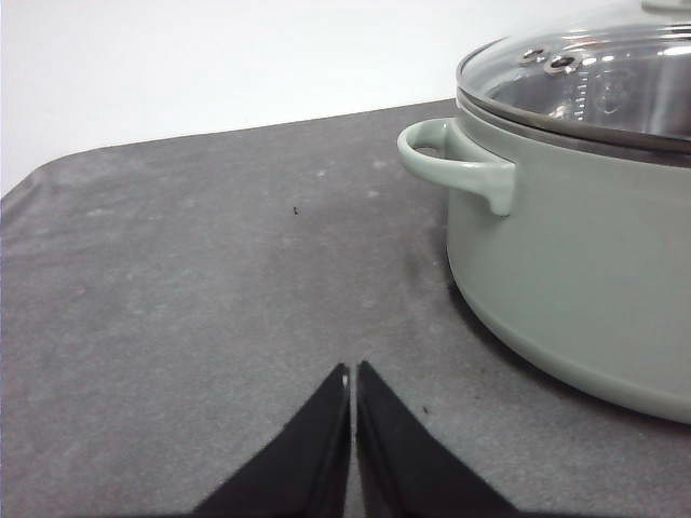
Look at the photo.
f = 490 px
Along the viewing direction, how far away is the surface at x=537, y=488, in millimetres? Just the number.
218
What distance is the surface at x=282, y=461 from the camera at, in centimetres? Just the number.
8.1
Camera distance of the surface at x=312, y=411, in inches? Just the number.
3.9
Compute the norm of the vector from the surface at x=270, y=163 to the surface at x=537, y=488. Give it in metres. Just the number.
0.472
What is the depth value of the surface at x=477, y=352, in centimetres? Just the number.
29.2
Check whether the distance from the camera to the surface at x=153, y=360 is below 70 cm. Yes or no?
Yes
